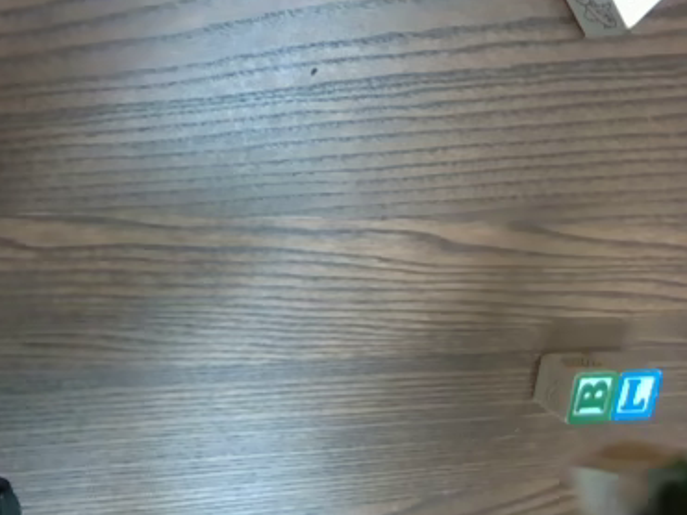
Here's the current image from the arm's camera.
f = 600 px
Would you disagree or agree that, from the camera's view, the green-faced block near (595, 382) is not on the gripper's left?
Agree.

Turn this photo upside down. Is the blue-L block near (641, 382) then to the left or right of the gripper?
Left.

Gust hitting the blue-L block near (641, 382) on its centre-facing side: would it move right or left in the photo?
Right.

